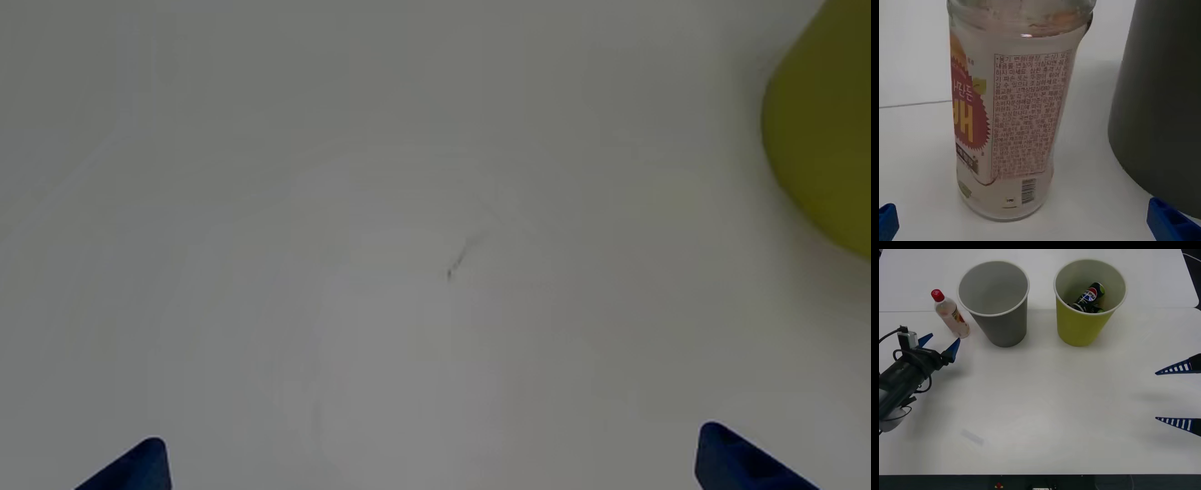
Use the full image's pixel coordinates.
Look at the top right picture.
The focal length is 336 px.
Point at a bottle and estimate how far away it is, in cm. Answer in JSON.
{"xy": [1019, 64], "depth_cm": 14.3}
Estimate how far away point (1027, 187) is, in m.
0.207
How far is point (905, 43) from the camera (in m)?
0.366
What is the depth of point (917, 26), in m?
0.393
